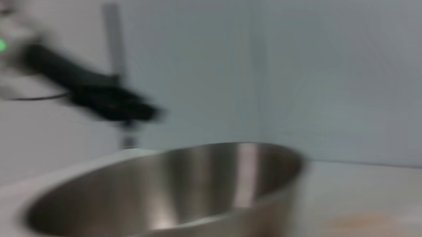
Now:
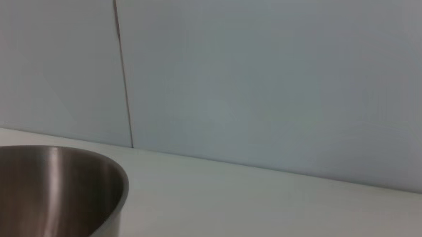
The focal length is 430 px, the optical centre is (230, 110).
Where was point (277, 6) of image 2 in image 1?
[410, 25]
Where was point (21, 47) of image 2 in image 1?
[189, 83]
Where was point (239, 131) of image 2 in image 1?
[382, 135]
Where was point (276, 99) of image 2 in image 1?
[415, 104]
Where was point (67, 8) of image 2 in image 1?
[226, 48]
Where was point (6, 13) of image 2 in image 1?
[178, 57]
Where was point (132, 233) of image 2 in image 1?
[306, 213]
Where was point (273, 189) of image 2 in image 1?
[420, 182]
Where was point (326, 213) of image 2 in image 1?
out of view
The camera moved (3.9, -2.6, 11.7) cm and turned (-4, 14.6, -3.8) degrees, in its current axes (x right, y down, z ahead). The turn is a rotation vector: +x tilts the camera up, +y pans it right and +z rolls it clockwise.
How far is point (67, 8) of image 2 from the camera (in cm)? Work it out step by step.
Match in image 1: (226, 48)
Lens distortion: small
With the camera's turn undone = (226, 48) rotated by (4, -14.6, 3.8) degrees = (118, 10)
Disparity in x = 118 - 67 = 51 px
Pixels from centre = 118 - 230 = -112 px
Depth = (focal length * move right - pixels from centre * move ahead) / disparity = (430 * 3.9 - (-112) * 11.7) / 51 = (1677 - (-1310.4)) / 51 = 2987.4 / 51 = 58.6 cm
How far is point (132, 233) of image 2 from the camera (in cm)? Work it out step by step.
Match in image 1: (306, 213)
Lens distortion: small
With the camera's turn undone = (306, 213) rotated by (4, -14.6, 3.8) degrees = (189, 182)
Disparity in x = 189 - 132 = 57 px
Pixels from centre = 189 - 230 = -41 px
Depth = (focal length * move right - pixels from centre * move ahead) / disparity = (430 * 3.9 - (-41) * 11.7) / 57 = (1677 - (-479.7)) / 57 = 2156.7 / 57 = 37.8 cm
